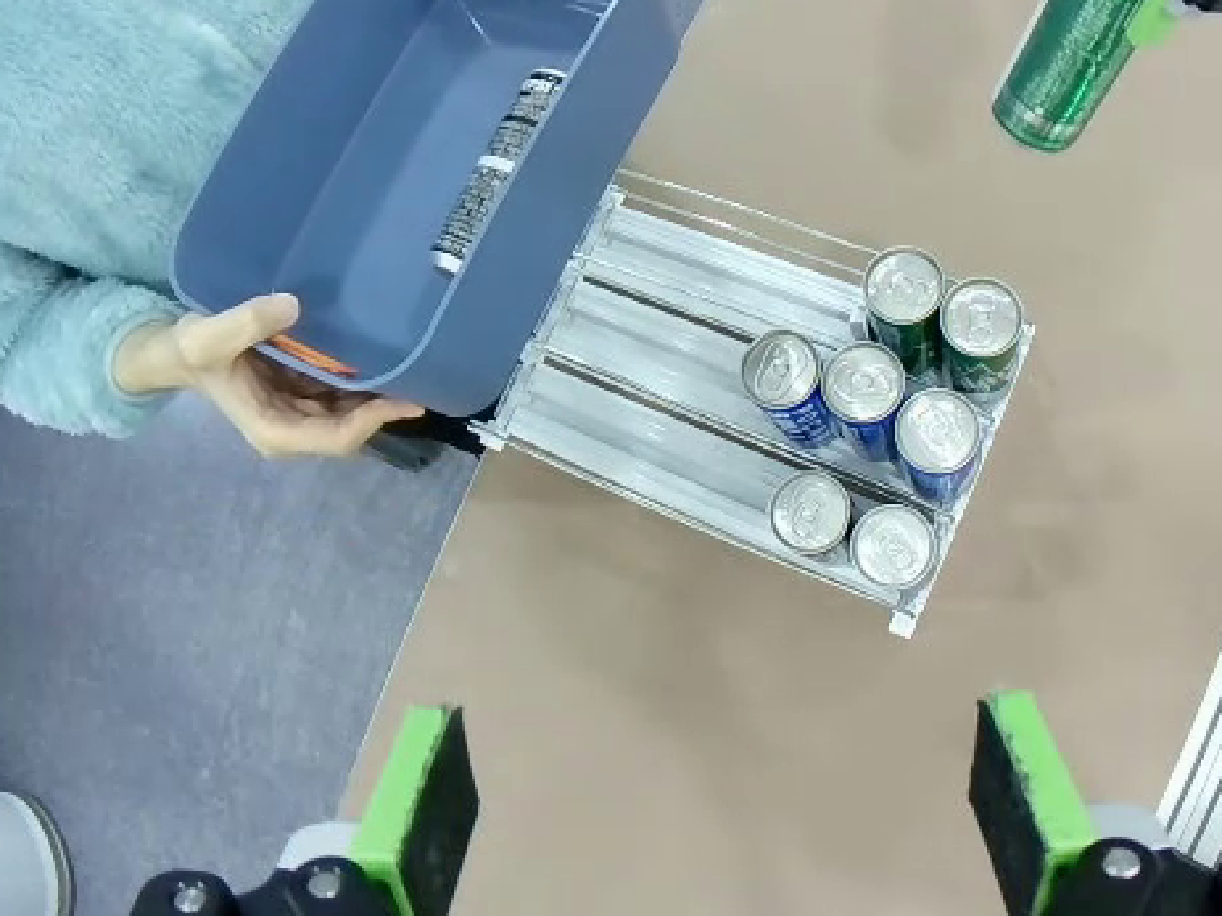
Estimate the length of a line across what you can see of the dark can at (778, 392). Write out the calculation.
True size: about 4.2 cm
Endpoints: (752, 399), (819, 383)
Size in the image = sqrt((819 - 752)^2 + (399 - 383)^2) = 69 px
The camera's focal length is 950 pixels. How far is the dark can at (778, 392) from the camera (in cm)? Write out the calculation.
Distance = focal length * true size / size in the image = 950 * 4.2 / 69 = 57.8 cm
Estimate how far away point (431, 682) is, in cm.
74.5
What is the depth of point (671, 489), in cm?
72.8
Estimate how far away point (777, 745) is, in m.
0.674
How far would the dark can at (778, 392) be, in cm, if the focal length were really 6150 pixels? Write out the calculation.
Distance = focal length * true size / size in the image = 6150 * 4.2 / 69 = 374.3 cm
